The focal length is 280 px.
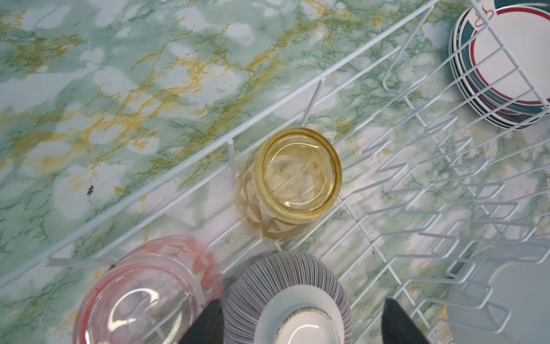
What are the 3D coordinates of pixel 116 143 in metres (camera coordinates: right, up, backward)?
(-0.149, 0.027, -0.284)

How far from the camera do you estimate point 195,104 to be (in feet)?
0.999

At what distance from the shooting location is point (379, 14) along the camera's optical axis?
0.376 meters

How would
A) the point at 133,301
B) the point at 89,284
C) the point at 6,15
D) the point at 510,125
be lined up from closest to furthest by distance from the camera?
1. the point at 133,301
2. the point at 89,284
3. the point at 6,15
4. the point at 510,125

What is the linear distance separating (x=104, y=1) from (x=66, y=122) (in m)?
0.126

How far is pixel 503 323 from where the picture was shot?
9.33 inches

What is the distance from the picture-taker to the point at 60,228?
0.265m

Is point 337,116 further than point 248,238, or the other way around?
point 337,116

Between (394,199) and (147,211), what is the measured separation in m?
0.267

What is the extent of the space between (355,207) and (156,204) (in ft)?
0.681

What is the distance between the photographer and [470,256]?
339 mm

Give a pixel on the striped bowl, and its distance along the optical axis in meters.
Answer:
(287, 332), 0.203 meters

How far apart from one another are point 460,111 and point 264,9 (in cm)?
30.0

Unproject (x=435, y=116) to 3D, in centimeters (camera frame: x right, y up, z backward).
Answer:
(22.1, 7.1, -36.5)

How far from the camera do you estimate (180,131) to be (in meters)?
0.297

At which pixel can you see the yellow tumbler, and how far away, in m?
(295,175), 0.194 m

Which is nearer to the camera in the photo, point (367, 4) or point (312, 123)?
point (312, 123)

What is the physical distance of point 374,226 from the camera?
0.321 metres

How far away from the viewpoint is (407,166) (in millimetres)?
343
